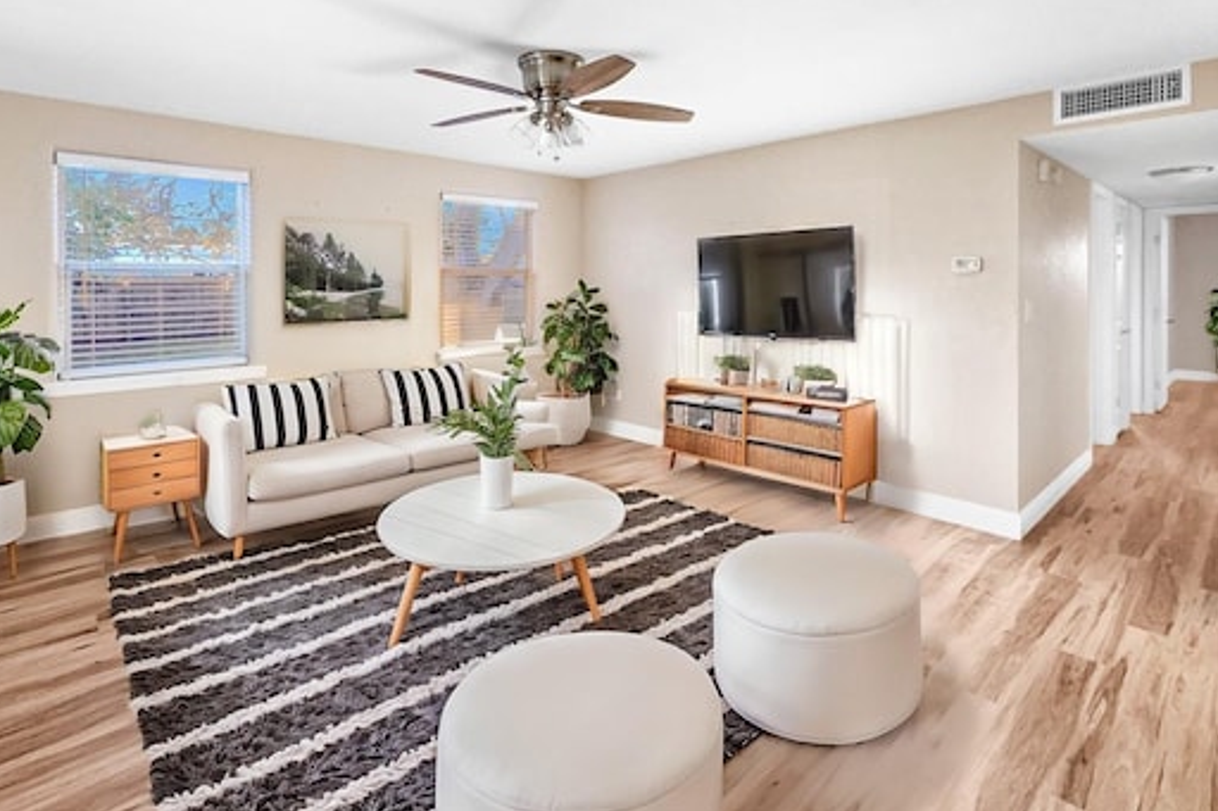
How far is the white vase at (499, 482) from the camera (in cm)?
305.5
